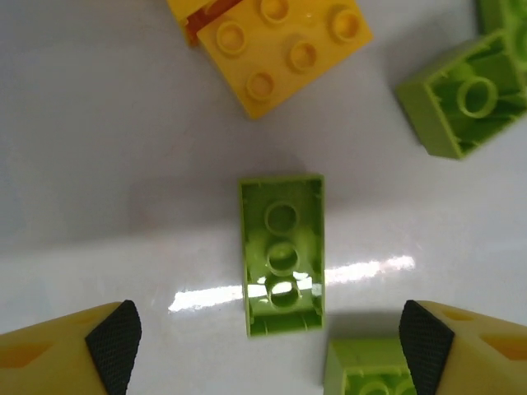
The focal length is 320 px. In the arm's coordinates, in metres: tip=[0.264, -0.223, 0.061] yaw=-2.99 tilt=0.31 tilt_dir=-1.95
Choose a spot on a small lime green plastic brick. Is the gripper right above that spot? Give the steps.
Small lime green plastic brick: pixel (282, 207)
Spot straight below the gripper: (255, 271)
Gap right in the image ≈ 0.010 m
Gap up in the image ≈ 0.026 m
Image right, in the arm's axes = (cos(yaw), sin(yaw)) = (cos(-2.99), sin(-2.99)) = (-0.989, -0.151)
Image up, in the arm's axes = (-sin(yaw), cos(yaw)) = (0.151, -0.989)
Move = gap right × image right + gap up × image up = 0.010 × (-0.989, -0.151) + 0.026 × (0.151, -0.989) = (-0.006, -0.027) m
New position = tip + move = (0.264, -0.223) + (-0.006, -0.027) = (0.258, -0.250) m
Distance to move = √((-0.006)² + (-0.027)²) = 0.028 m
Lined up (within 0.02 m)? 0.028 ≥ 0.02, so no
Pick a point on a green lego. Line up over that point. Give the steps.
Green lego: pixel (467, 96)
Spot straight below the gripper: (255, 271)
Gap right in the image ≈ 0.076 m
Gap up in the image ≈ 0.065 m
Image right, in the arm's axes = (cos(yaw), sin(yaw)) = (cos(-2.99), sin(-2.99)) = (-0.989, -0.151)
Image up, in the arm's axes = (-sin(yaw), cos(yaw)) = (0.151, -0.989)
Move = gap right × image right + gap up × image up = 0.076 × (-0.989, -0.151) + 0.065 × (0.151, -0.989) = (-0.065, -0.076) m
New position = tip + move = (0.264, -0.223) + (-0.065, -0.076) = (0.199, -0.299) m
Distance to move = √((-0.065)² + (-0.076)²) = 0.100 m
Lined up before moving (within 0.02 m)? 0.100 ≥ 0.02, so no
